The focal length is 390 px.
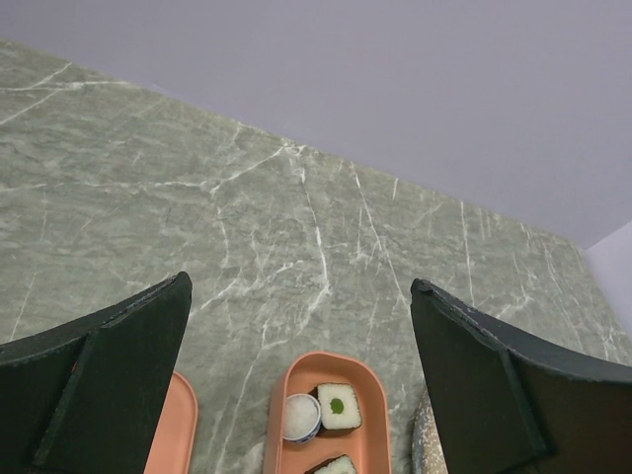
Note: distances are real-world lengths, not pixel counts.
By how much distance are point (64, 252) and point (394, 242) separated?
0.409 m

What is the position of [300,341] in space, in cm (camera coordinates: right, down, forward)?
(-1.5, 10.6, 40.4)

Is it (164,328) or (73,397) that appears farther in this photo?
(164,328)

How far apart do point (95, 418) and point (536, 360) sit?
0.094m

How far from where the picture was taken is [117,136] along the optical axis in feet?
1.500

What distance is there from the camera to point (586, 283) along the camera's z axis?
75.9 cm

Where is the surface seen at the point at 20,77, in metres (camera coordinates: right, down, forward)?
(-0.343, -0.189, 0.445)

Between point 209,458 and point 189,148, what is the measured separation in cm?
35.9

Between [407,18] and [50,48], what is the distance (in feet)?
1.489

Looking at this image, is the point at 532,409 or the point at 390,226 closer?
the point at 532,409

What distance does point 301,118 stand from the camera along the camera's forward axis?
583mm

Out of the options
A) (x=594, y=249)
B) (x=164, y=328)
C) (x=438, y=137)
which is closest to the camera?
(x=164, y=328)

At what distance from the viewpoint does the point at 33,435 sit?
6.8 centimetres

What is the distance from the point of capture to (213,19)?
1.550 feet

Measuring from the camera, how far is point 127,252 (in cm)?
37.7

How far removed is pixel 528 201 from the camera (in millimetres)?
749

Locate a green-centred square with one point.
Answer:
[338, 406]

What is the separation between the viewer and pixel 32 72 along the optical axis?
0.458 m
